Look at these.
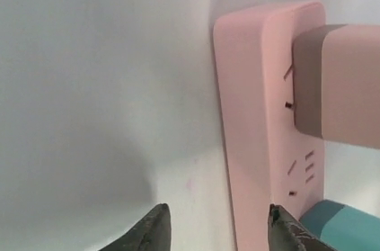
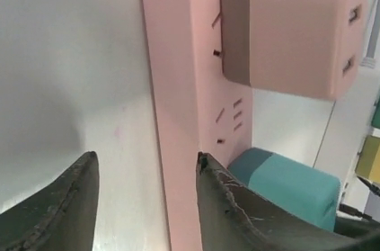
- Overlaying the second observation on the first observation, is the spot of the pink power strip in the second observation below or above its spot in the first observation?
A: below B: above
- B
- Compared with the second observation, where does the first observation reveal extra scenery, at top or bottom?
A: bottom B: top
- B
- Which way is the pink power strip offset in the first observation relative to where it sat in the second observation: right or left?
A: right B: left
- A
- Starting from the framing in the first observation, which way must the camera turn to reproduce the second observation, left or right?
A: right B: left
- A
